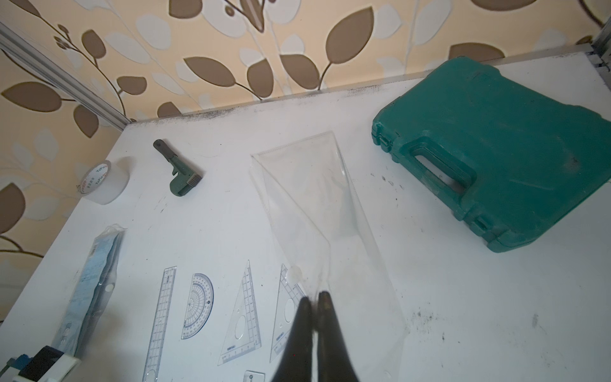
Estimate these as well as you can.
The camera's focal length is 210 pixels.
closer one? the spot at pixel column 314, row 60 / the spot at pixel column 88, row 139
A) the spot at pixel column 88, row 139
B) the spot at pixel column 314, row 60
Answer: B)
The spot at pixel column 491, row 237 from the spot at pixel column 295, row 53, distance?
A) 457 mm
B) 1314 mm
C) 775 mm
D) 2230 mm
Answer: A)
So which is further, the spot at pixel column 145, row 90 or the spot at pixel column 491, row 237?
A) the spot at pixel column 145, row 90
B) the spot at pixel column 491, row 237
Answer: A)
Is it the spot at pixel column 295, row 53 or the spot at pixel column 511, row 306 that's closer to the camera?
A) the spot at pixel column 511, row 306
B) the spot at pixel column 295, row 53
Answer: A)
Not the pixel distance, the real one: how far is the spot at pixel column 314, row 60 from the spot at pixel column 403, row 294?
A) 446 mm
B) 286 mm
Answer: A)
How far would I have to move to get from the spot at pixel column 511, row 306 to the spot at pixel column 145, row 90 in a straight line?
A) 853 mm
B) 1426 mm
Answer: A)
